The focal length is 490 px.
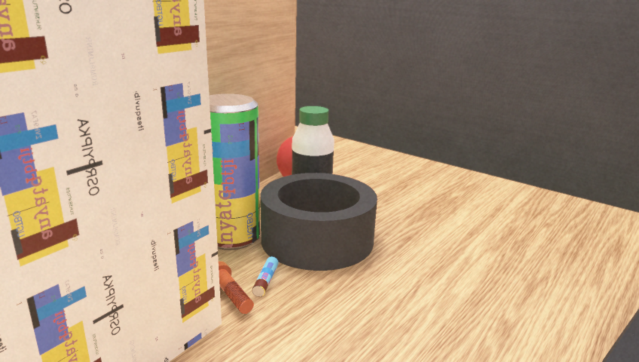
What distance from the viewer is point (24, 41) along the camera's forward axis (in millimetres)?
200

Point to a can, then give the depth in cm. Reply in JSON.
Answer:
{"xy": [235, 170], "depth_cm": 41.8}

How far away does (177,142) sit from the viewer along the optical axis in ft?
0.92

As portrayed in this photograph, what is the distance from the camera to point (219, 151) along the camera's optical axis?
41.0cm

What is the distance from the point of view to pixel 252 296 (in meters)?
0.39

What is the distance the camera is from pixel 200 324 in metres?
0.33

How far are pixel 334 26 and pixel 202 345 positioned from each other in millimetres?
650

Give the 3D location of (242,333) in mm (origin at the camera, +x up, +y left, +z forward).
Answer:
(-107, 54, 346)

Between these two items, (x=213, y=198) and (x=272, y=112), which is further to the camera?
(x=272, y=112)

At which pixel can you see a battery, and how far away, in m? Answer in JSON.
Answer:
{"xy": [264, 277], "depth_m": 0.394}

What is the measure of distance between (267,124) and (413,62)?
31.1 centimetres

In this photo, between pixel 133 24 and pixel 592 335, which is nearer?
pixel 133 24

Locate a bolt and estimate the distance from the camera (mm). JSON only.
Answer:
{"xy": [233, 289], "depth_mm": 369}

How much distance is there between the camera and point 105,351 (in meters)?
0.27

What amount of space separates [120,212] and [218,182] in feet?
0.54

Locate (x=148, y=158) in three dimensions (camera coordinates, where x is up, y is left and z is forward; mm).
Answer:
(12, 92, 265)

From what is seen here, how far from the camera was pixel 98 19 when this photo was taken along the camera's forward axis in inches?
8.81

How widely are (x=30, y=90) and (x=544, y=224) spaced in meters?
0.48

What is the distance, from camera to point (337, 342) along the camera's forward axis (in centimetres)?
34.1

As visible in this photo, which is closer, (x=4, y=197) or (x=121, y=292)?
(x=4, y=197)
